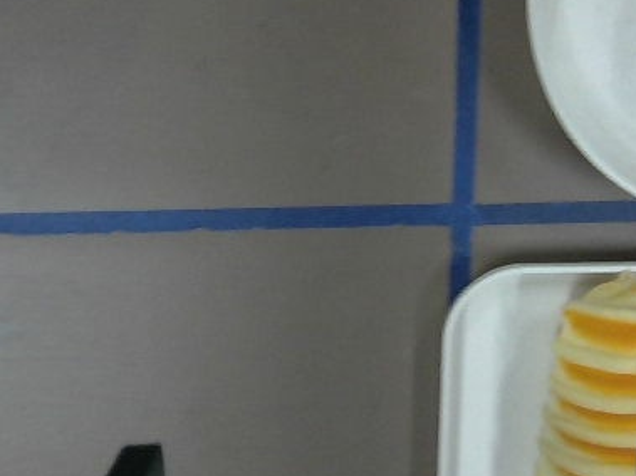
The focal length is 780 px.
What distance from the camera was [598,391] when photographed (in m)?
0.31

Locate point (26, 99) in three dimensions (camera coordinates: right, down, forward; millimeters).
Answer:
(-110, -52, 295)

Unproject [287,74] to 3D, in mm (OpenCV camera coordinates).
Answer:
(-12, -62, 294)

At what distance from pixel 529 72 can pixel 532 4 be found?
0.089 feet

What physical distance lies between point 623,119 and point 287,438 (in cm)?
18.8

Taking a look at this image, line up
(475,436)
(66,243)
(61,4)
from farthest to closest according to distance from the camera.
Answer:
(475,436)
(66,243)
(61,4)

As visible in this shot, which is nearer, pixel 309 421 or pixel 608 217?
pixel 608 217

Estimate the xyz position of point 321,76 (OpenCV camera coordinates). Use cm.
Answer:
(0.1, -6.2, 29.5)

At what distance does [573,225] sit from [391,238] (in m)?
0.07

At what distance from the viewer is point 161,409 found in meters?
0.33

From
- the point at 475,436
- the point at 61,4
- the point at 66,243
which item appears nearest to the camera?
the point at 61,4

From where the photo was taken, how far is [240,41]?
0.29m

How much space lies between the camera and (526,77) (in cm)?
29.6

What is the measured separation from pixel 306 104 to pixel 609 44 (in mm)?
118

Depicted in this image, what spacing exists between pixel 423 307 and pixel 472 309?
0.064 feet

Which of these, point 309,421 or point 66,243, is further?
point 309,421

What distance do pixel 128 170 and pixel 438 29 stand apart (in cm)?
13.1

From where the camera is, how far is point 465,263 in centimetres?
31.6

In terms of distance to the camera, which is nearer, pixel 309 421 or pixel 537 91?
pixel 537 91

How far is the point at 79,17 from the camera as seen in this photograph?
0.942 feet

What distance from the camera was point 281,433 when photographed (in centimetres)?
33.4

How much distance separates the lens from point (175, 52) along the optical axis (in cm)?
29.1

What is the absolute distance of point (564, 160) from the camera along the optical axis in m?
0.30
